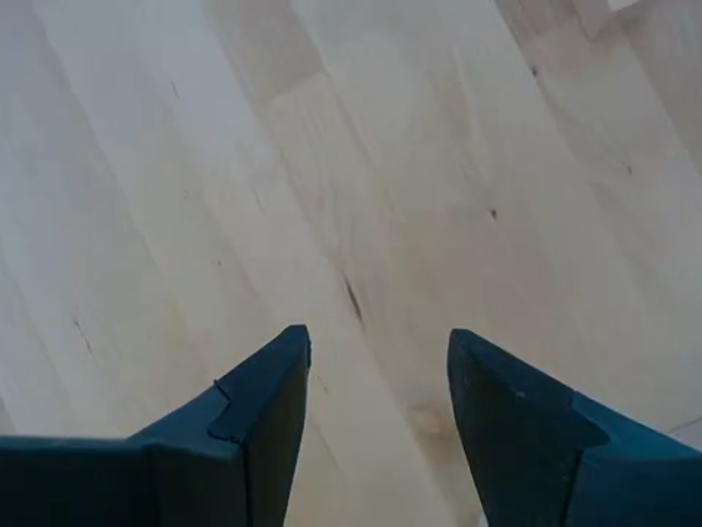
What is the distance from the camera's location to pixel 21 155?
295 mm

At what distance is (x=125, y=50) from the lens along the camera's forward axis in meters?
0.286

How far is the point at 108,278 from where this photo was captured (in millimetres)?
288

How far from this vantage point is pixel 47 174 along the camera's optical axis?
0.960 ft

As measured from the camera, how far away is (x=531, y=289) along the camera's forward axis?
258 mm

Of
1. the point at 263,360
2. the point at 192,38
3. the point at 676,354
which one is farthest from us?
the point at 192,38

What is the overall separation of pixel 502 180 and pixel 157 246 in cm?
20.4

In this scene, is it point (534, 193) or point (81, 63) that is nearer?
point (534, 193)

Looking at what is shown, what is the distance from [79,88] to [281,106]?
0.434ft

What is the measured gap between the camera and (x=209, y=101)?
0.279 meters

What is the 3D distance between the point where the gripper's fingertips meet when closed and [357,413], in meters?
0.172

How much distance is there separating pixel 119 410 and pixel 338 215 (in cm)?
18.2

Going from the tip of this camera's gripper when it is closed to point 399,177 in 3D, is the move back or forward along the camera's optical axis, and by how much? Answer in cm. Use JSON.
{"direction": "forward", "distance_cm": 15.6}

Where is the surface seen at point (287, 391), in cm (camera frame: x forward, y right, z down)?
(8.0, -1.1, 2.2)

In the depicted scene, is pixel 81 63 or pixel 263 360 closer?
pixel 263 360

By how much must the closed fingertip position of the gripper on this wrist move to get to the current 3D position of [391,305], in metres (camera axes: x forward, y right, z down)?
(0.157, 0.017, 0.003)

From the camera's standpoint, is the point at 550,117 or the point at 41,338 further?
the point at 41,338

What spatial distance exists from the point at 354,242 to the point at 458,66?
0.367ft

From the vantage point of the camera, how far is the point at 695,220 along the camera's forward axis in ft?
0.815

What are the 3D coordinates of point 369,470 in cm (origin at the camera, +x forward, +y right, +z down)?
(26.8, 1.0, 11.8)

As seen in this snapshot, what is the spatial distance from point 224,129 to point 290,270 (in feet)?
0.303

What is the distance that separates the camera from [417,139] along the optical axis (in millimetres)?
265

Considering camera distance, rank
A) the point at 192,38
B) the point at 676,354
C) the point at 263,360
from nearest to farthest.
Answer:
the point at 263,360, the point at 676,354, the point at 192,38

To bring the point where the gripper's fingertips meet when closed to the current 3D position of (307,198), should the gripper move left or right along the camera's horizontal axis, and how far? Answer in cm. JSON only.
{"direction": "left", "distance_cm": 3.1}

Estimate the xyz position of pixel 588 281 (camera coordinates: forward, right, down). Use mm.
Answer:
(254, 125, 10)

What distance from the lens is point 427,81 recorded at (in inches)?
10.41

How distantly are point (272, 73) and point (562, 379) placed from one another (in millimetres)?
235
